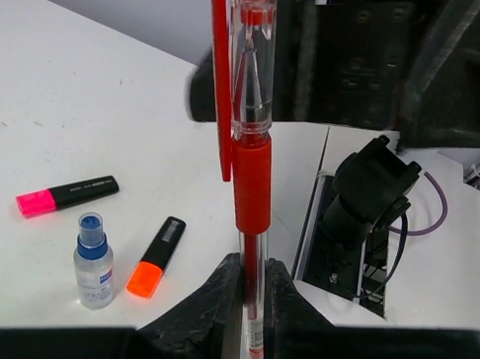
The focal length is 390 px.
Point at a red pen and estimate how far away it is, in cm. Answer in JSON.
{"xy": [243, 77], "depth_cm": 8.2}
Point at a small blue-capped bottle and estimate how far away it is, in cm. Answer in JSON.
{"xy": [94, 252], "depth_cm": 30.9}
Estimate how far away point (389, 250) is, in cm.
56.0
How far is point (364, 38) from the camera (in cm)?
15.7
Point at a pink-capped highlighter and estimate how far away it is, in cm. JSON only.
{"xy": [63, 196], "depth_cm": 42.5}
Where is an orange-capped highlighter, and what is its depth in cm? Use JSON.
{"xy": [144, 280], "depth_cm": 39.8}
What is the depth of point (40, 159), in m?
0.462
